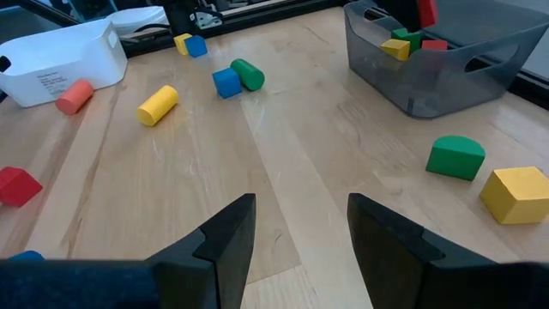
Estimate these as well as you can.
Which wording, closer to or farther from, turns 'the blue cube seen at (226, 76) is ___ the lens than the green block seen at (458, 154)' into a correct statement? Answer in JSON.
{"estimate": "farther from"}
If the gripper swept sideways toward the yellow cube seen at (515, 191), which of its sides, right or left, would the gripper reach last, as seen from the camera? Answer in JSON.
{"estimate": "right"}
Which way should the wrist shift in the image, left or right, to go from hovering above the green cylinder seen at (250, 74) to hovering above the yellow cube seen at (515, 191)? Answer in JSON.
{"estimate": "right"}
With x increasing to the right across the image, is the x-coordinate of the blue cube seen at (226, 76) greater than that of the green block seen at (458, 154)? Answer in JSON.
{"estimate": "no"}
If the yellow cube seen at (515, 191) and the blue cube seen at (226, 76) were towed in a line straight toward the camera, would the blue cube seen at (226, 76) be in front? Answer in JSON.
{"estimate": "no"}
